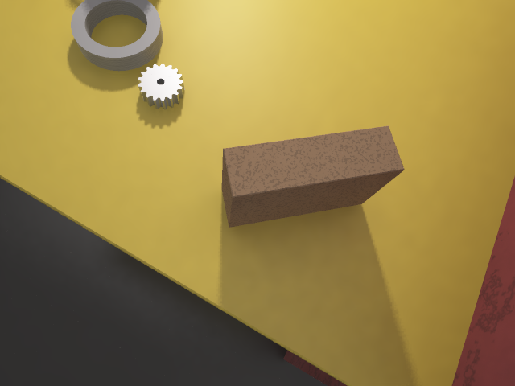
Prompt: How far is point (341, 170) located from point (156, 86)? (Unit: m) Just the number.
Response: 0.252

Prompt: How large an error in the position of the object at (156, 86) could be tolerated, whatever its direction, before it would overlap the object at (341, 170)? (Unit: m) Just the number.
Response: 0.125

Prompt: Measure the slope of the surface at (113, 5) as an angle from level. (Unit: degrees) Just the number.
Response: 90

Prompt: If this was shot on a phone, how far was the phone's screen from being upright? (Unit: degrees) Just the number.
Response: 69

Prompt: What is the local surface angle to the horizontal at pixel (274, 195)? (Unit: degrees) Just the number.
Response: 90

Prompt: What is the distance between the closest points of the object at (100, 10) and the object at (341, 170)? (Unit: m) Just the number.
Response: 0.198

